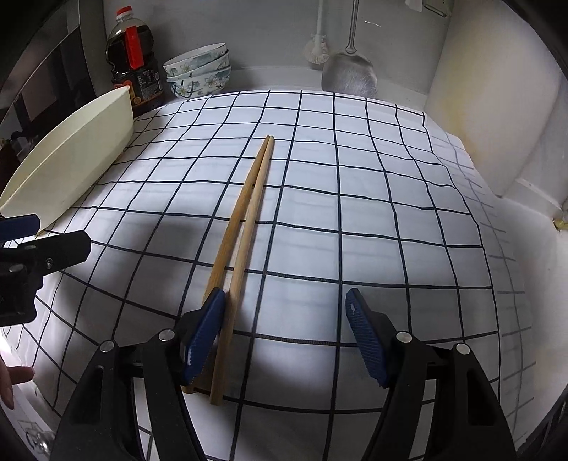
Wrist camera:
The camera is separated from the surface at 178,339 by 0.070 m.
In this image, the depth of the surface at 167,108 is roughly 0.273 m.
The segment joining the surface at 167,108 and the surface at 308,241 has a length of 0.330 m.
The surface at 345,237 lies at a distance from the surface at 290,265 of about 0.045 m.
